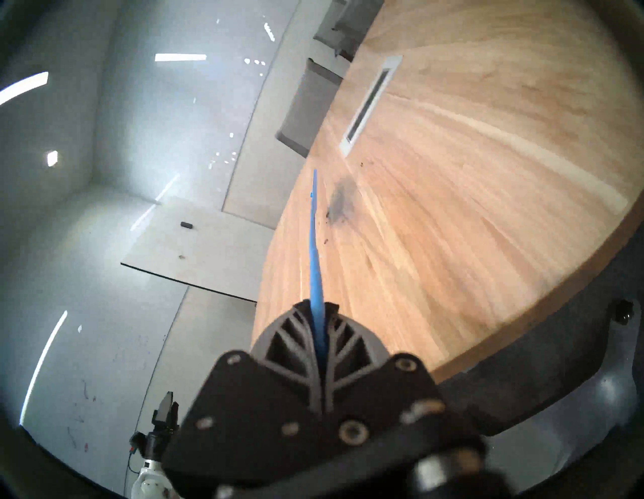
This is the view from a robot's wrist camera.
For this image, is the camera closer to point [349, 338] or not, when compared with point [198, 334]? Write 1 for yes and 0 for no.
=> 1
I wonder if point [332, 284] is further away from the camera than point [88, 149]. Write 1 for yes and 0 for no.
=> 0
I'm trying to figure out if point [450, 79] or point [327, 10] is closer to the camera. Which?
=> Point [450, 79] is closest.
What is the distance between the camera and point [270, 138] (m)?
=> Depth: 2.8 metres.
